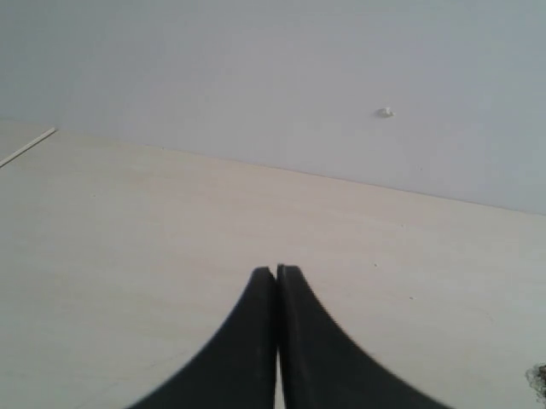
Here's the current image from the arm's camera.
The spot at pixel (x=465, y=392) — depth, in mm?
around 362 millimetres
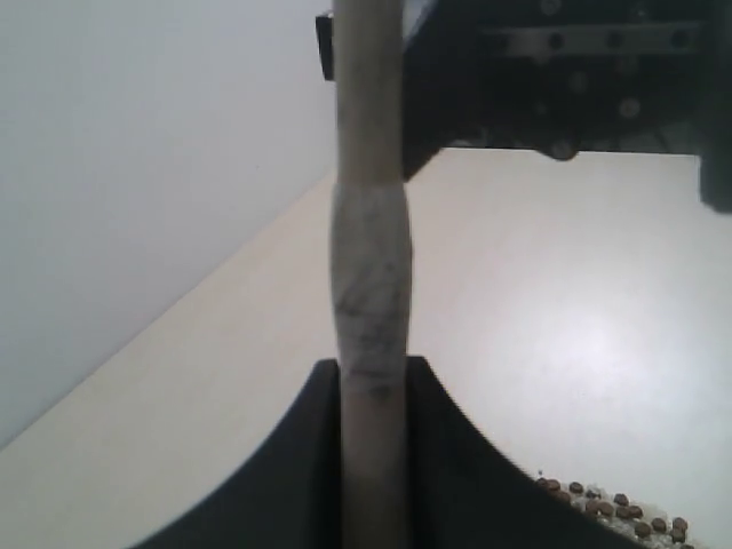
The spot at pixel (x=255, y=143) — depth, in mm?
around 667 millimetres
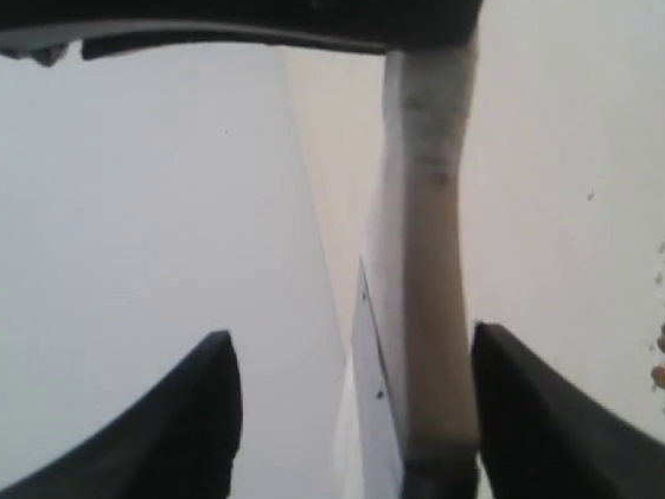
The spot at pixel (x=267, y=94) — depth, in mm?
around 634 millimetres
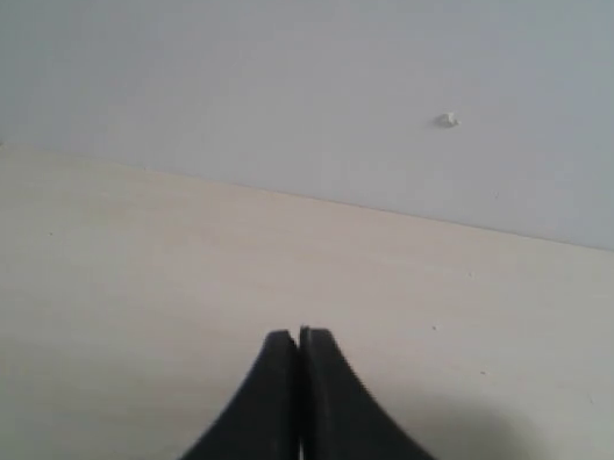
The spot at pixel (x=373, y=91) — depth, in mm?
around 620 millimetres
